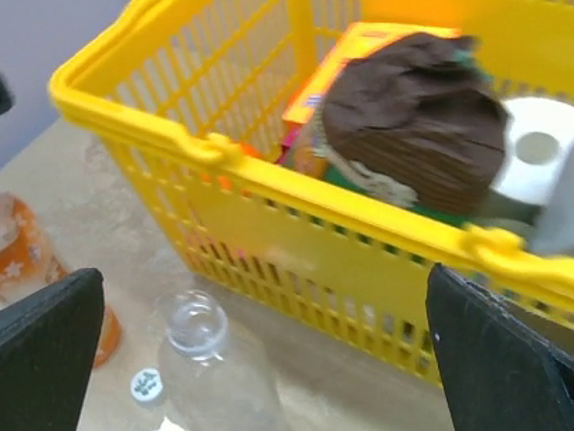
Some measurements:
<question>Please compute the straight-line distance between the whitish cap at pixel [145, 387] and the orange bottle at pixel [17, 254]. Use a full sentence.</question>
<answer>Measured in 3D, the distance from the whitish cap at pixel [145, 387] to the orange bottle at pixel [17, 254] is 16.6 cm.</answer>
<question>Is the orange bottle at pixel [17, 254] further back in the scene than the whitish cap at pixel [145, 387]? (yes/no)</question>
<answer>No.</answer>
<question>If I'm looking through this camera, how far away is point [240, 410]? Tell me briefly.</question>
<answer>From the lens, point [240, 410] is about 32.8 cm away.</answer>
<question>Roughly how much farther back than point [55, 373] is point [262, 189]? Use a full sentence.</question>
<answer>The depth of point [262, 189] exceeds that of point [55, 373] by 18.7 cm.</answer>
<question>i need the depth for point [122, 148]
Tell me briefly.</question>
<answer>From the lens, point [122, 148] is about 38.0 cm away.</answer>
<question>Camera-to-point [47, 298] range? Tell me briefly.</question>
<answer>Along the camera's viewing axis, point [47, 298] is 11.5 cm out.</answer>
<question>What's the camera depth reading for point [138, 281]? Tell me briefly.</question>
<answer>The range from the camera to point [138, 281] is 54.8 cm.</answer>
